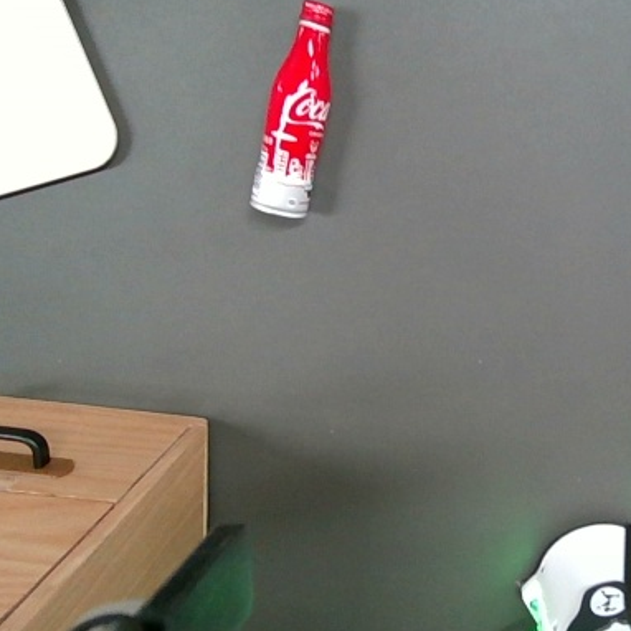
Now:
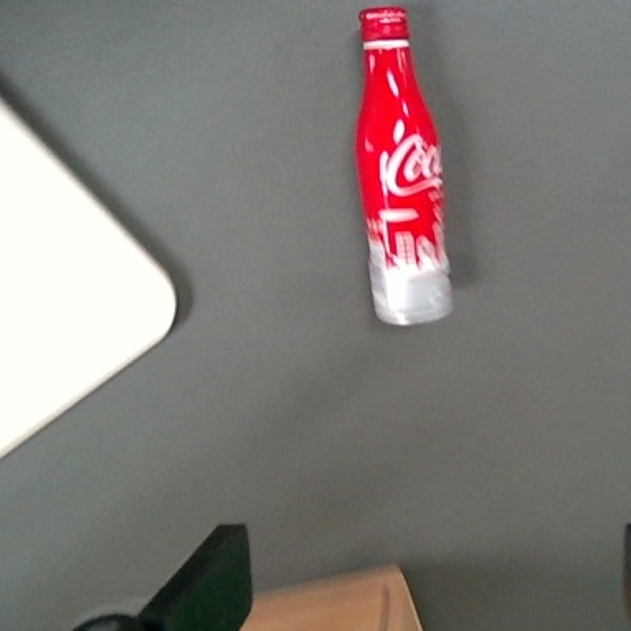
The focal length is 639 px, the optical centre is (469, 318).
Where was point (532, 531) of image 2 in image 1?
[317, 423]
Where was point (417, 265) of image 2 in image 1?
[285, 173]
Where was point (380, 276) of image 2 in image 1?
[260, 174]
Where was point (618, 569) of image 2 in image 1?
[375, 481]
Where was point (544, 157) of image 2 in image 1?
[404, 143]
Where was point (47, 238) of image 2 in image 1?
[42, 70]
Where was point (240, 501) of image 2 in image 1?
[106, 317]
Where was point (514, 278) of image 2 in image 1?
[359, 220]
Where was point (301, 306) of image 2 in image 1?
[203, 185]
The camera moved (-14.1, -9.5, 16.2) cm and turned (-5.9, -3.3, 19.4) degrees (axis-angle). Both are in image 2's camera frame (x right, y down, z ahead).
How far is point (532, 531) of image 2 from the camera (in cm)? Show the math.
Match in image 1: (317, 423)
Lens distortion: small
Corrected for the turn = (317, 423) rotated by (5.9, 3.3, -19.4) degrees = (388, 394)
Disparity in x = 388 − 532 = -144 px
Pixels from centre = 388 − 469 = -81 px
Depth = (focal length × move right − pixels from centre × move ahead) ÷ disparity = (639 × (-14.1) − (-81) × 16.2) ÷ (-144) = (-9009.9 − (-1312.2)) ÷ (-144) = -7697.7 ÷ (-144) = 53.5 cm
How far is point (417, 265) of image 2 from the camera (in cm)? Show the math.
Match in image 1: (285, 173)
Lens distortion: small
Corrected for the turn = (285, 173) rotated by (5.9, 3.3, -19.4) degrees = (271, 171)
Disparity in x = 271 − 417 = -146 px
Pixels from centre = 271 − 469 = -198 px
Depth = (focal length × move right − pixels from centre × move ahead) ÷ disparity = (639 × (-14.1) − (-198) × 16.2) ÷ (-146) = (-9009.9 − (-3207.6)) ÷ (-146) = -5802.3 ÷ (-146) = 39.7 cm
